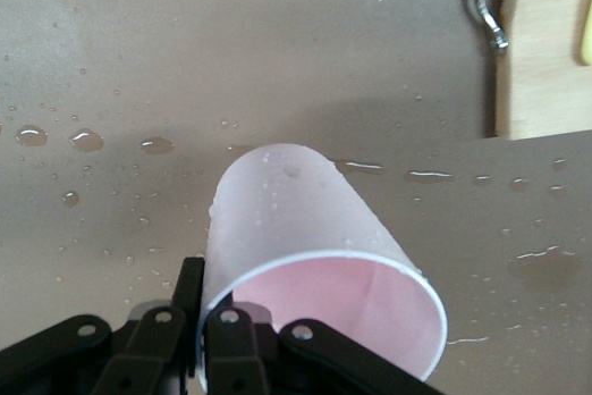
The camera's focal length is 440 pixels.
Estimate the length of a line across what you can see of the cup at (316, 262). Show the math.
Physical size ≈ 6.3 cm
Endpoints: (207, 265), (410, 260)
Size in the image = √((410 - 207)² + (265 - 260)²) = 203 px
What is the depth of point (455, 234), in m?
0.331
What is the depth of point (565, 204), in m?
0.331
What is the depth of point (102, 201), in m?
0.308
